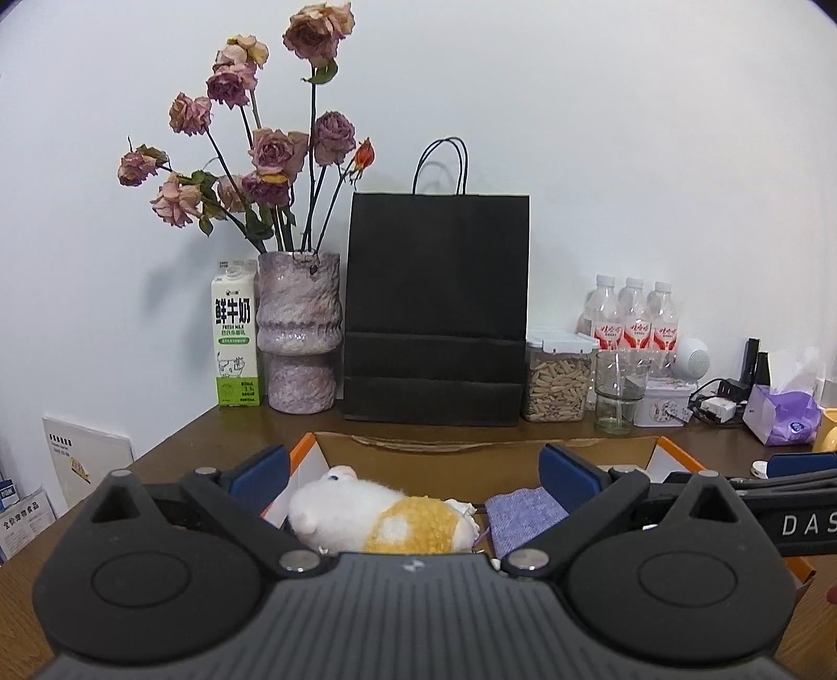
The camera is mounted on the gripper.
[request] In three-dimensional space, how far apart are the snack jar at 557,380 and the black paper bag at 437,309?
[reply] Somewhere around 20.3 centimeters.
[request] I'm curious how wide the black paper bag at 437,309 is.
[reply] Around 25.1 centimeters across.
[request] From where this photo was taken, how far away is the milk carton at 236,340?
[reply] 56.7 centimeters from the camera.
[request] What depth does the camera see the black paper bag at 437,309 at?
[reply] Somewhere near 53.2 centimeters.
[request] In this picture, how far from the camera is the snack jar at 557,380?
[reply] 54.0 centimeters, roughly.
